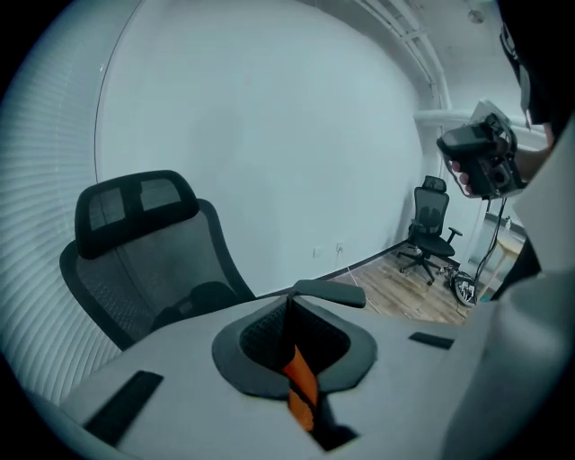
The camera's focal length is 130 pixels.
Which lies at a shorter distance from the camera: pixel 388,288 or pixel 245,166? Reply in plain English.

Pixel 245,166, I think.

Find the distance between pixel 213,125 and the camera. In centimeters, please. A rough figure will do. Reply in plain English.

The camera is 53 centimeters from pixel 213,125.

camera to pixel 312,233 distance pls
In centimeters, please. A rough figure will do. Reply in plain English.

Close to 103 centimeters.

